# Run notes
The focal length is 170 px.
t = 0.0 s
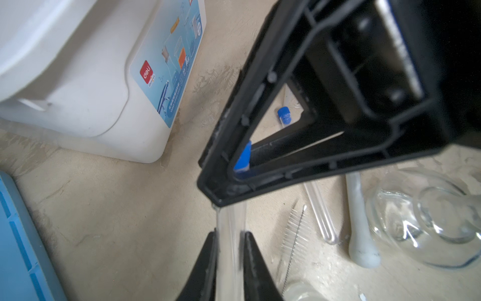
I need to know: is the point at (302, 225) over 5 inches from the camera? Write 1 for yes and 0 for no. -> 1
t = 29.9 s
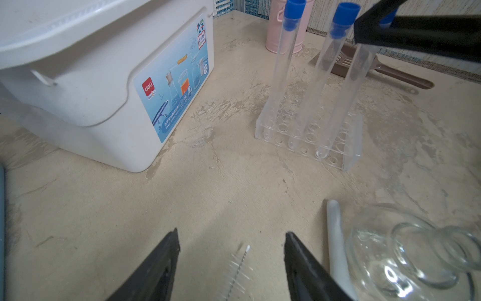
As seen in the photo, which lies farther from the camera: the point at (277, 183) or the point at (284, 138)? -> the point at (284, 138)
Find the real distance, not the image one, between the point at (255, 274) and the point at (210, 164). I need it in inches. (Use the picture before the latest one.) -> 1.7 inches
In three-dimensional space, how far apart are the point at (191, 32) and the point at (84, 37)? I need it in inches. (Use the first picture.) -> 7.1 inches
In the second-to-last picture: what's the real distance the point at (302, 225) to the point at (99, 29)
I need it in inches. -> 9.5 inches
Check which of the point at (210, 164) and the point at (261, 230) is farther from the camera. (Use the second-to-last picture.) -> the point at (261, 230)
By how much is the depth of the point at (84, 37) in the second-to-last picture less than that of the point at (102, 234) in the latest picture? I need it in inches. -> 3.8 inches
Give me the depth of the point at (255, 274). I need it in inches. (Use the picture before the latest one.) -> 2.5 inches
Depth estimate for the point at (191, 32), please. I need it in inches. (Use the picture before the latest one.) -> 9.8 inches
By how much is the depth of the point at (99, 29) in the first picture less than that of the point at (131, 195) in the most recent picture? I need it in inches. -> 4.5 inches
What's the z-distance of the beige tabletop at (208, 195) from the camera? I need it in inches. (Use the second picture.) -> 8.6 inches
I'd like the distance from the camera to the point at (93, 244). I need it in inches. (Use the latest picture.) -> 7.5 inches
